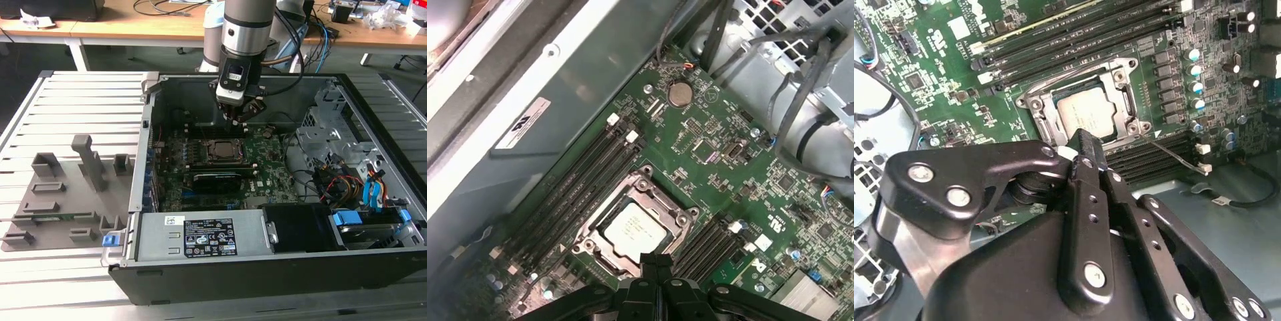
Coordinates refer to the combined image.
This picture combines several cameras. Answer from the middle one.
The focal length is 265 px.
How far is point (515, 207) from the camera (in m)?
0.235
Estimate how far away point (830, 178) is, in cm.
22.7
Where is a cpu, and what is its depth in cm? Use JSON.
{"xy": [630, 231], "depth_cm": 23.0}
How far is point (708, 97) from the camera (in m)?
0.233
